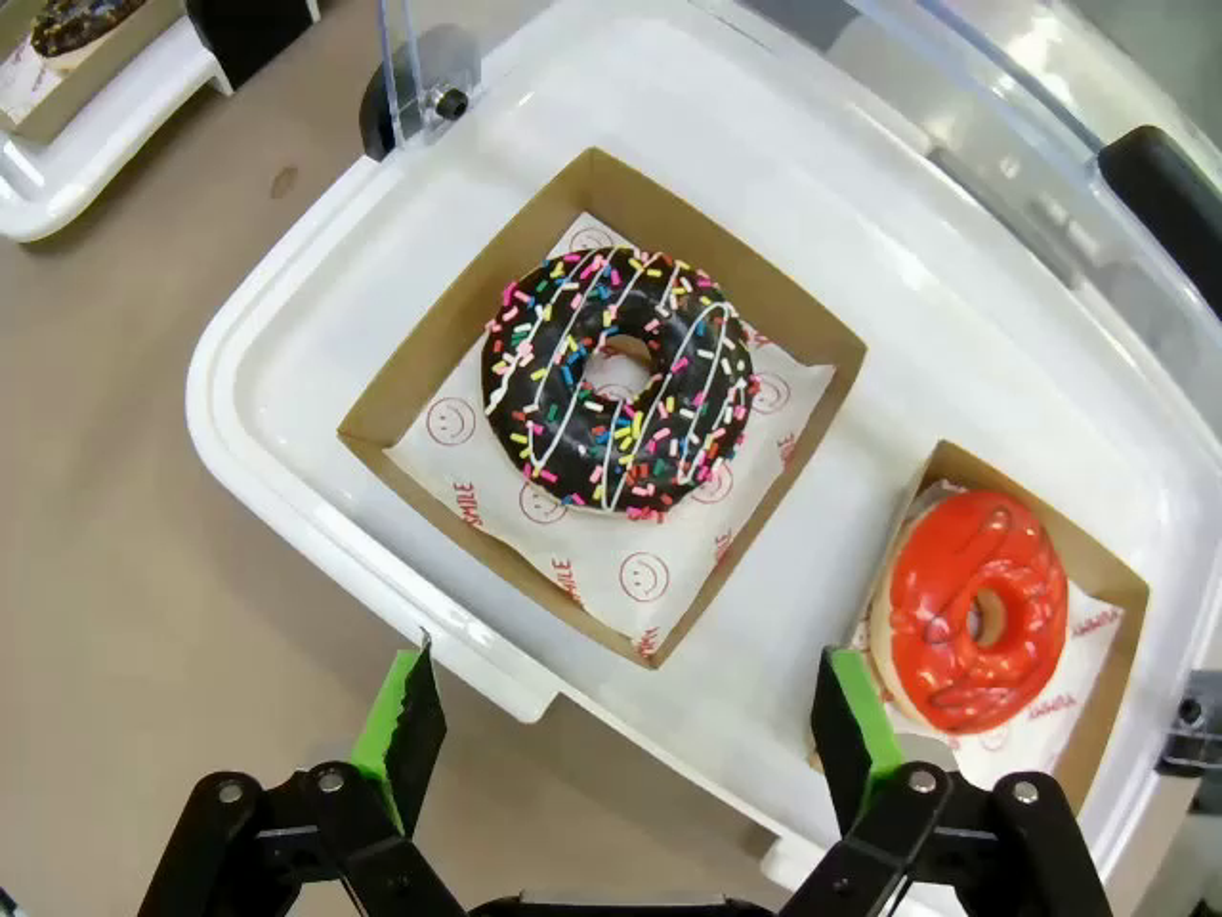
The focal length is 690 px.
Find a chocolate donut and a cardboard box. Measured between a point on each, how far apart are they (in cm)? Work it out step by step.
Chocolate donut: at (604, 453), depth: about 21.5 cm
Cardboard box: at (596, 182), depth: about 24.5 cm
Offset in the image plane: about 10.3 cm
Depth offset = 24.5 - 21.5 = 3.0 cm
Straight-line distance = sqrt(offset in the image plane^2 + depth offset^2) = sqrt(10.3^2 + 3.0^2) = 10.7 cm
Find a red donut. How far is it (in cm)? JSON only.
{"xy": [969, 612], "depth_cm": 23.1}
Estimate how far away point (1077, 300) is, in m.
0.289
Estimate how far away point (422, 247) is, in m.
0.248
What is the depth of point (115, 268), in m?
0.243
